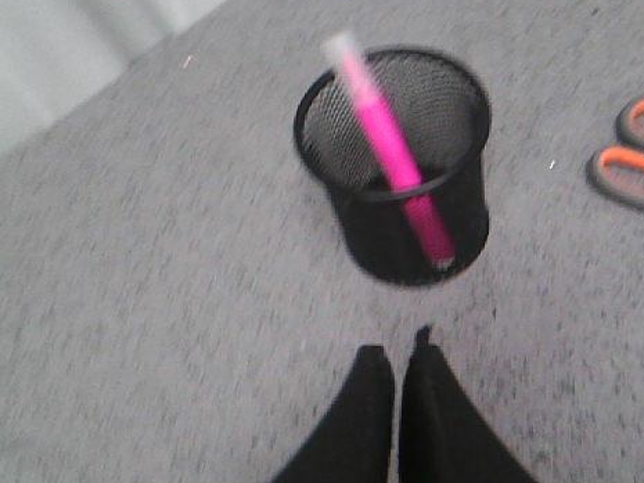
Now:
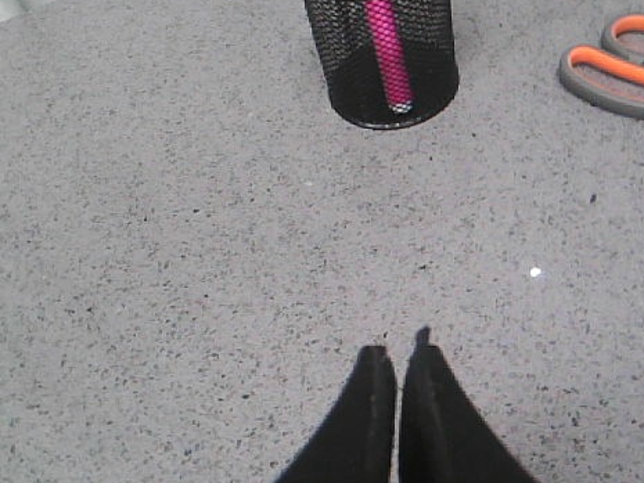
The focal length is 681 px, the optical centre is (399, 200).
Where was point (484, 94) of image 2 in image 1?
[520, 218]
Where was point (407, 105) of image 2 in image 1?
[450, 260]
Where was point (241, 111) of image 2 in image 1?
[256, 295]
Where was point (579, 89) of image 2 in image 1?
[623, 196]
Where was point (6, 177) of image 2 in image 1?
out of view
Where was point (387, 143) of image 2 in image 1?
[439, 302]
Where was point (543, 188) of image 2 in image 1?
[629, 326]
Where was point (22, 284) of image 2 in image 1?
out of view
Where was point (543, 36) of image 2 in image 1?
[554, 133]
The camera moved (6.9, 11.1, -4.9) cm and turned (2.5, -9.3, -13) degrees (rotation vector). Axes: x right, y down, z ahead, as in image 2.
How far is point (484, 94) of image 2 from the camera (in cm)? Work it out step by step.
Match in image 1: (520, 218)
Lens distortion: small
Corrected for the turn = (520, 218) rotated by (-2.5, 9.3, 13) degrees = (627, 290)
Disparity in y = 290 - 94 = 196 px
Pixels from centre = 290 - 200 = 90 px
Depth = (focal length * move down - pixels from centre * move ahead) / disparity = (681 * 11.1 - 90 * (-4.9)) / 196 = (7559.1 - (-441)) / 196 = 8000.1 / 196 = 40.8 cm
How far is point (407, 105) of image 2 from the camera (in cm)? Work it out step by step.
Match in image 1: (450, 260)
Lens distortion: small
Corrected for the turn = (450, 260) rotated by (-2.5, 9.3, 13) degrees = (544, 315)
Disparity in y = 315 - 105 = 210 px
Pixels from centre = 315 - 200 = 115 px
Depth = (focal length * move down - pixels from centre * move ahead) / disparity = (681 * 11.1 - 115 * (-4.9)) / 210 = (7559.1 - (-563.5)) / 210 = 8122.6 / 210 = 38.7 cm
